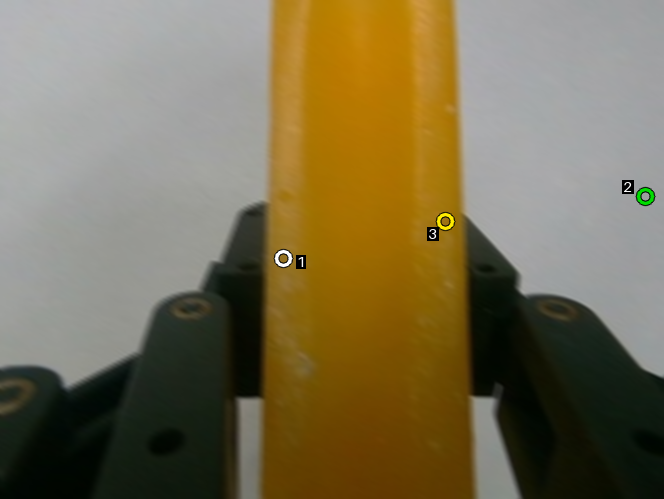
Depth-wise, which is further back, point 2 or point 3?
Point 2
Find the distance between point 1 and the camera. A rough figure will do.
3 in
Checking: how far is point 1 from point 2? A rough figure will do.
8 in
